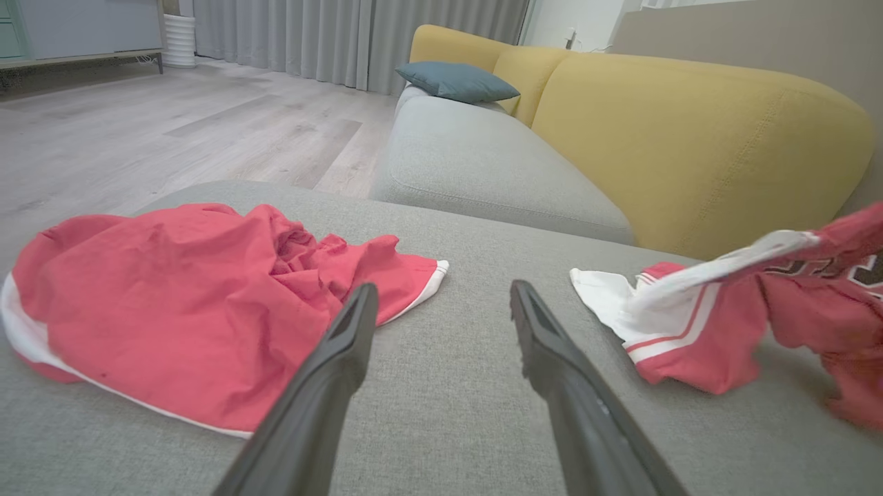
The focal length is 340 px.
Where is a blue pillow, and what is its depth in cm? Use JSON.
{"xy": [454, 81], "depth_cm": 155.3}
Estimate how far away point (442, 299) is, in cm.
28.9
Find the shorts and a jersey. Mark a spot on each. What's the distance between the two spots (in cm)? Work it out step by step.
Shorts: pixel (172, 302), depth ≈ 20.7 cm
Jersey: pixel (794, 309), depth ≈ 25.6 cm
Difference across the image ≈ 45.1 cm
Depth difference = 25.6 - 20.7 = 4.9 cm
Distance = sqrt(difference across the image^2 + depth difference^2) = sqrt(45.1^2 + 4.9^2) = 45.4 cm
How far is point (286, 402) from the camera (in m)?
0.065
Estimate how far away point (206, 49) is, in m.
3.114
